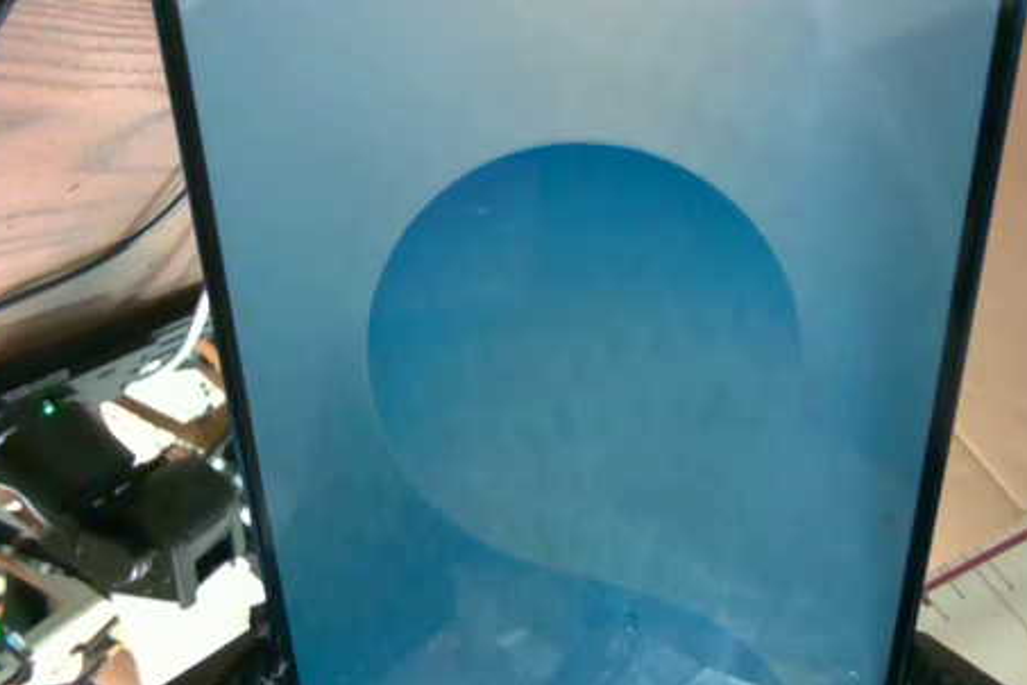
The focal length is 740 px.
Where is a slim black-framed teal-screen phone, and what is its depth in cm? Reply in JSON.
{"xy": [595, 223], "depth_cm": 7.3}
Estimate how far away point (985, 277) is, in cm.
79.1
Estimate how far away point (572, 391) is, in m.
0.078
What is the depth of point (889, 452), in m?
0.079
